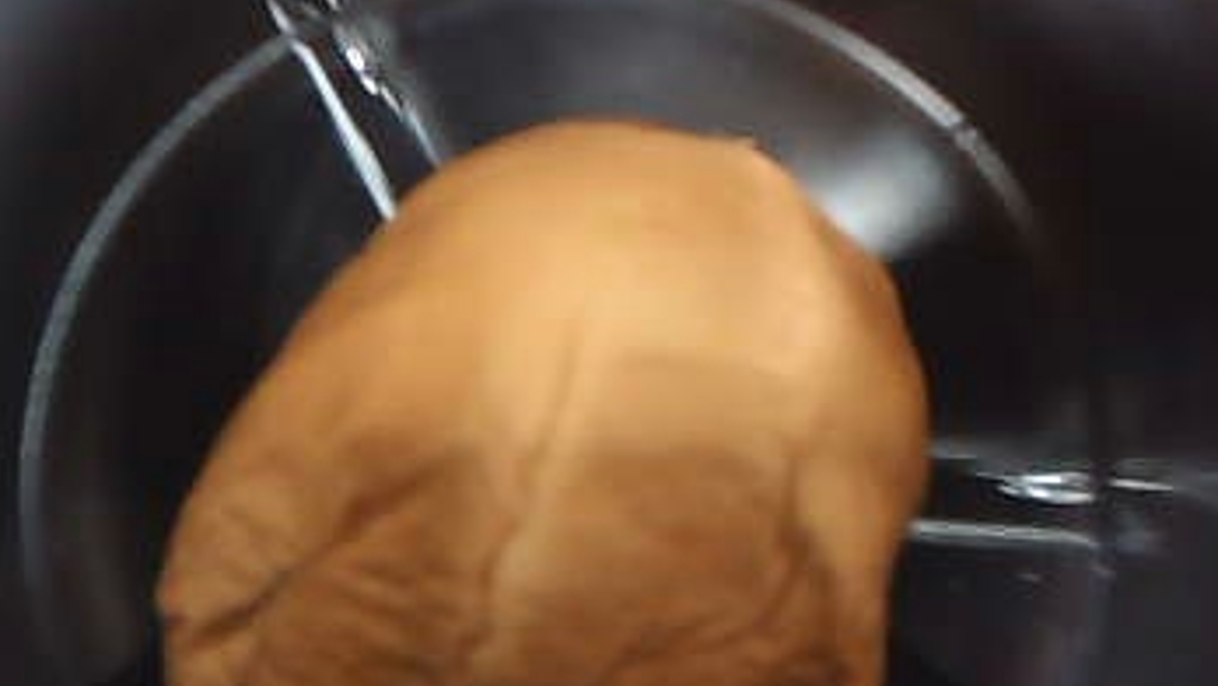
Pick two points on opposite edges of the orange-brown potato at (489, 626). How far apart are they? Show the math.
Real size ≈ 4.6 cm
Endpoints: (162, 626), (883, 626)
Apparent size = 883 - 162 = 721 px
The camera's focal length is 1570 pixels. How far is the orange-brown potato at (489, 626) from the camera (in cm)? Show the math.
Depth = focal length * real size / apparent size = 1570 * 4.6 / 721 = 10.0 cm
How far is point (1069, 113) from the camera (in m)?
0.149
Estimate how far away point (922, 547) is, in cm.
14.9
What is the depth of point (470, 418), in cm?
9.5
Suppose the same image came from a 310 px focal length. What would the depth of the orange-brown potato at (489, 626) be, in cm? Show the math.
Depth = focal length * real size / apparent size = 310 * 4.6 / 721 = 2.0 cm
